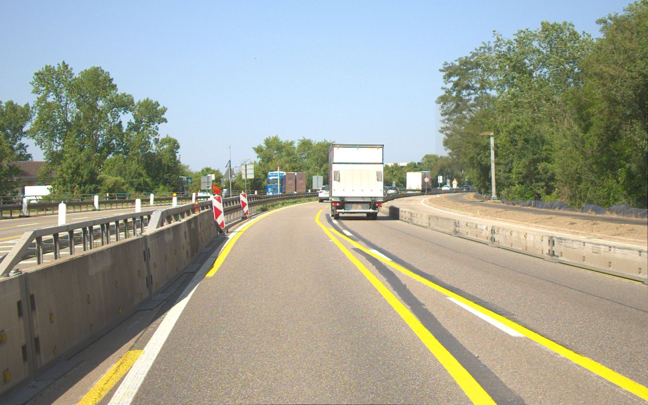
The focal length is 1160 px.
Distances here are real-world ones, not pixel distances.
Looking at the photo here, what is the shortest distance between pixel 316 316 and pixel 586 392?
546cm

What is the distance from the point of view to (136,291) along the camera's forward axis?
13.3 meters

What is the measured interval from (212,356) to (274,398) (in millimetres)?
2093

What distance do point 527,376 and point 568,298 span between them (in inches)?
269

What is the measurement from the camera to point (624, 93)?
48.4m

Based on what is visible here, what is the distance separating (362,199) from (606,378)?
41123mm

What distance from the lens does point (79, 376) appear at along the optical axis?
31.2 ft

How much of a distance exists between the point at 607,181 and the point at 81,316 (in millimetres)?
52293

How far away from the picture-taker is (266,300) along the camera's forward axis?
1549 centimetres

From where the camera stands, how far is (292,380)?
9.31 metres

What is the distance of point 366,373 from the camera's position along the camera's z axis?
9.46 metres

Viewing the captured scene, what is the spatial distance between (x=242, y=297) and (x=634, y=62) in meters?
35.9

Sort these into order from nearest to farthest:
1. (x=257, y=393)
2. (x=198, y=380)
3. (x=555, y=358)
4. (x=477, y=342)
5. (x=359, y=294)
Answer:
(x=257, y=393)
(x=198, y=380)
(x=555, y=358)
(x=477, y=342)
(x=359, y=294)

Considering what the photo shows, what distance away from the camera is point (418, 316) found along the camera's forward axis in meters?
13.7

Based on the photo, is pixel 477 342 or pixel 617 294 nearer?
pixel 477 342

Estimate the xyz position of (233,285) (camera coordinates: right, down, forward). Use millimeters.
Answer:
(-1377, 1340, 17931)

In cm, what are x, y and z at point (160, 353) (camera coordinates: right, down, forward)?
(-149, 142, 1066)

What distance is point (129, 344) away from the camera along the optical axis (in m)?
11.4

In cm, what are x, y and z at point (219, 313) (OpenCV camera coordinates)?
(-123, 138, 1392)

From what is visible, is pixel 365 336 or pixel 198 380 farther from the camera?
pixel 365 336

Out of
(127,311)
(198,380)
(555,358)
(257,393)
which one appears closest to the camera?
(257,393)

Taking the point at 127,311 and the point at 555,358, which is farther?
the point at 127,311

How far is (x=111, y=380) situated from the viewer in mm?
9245
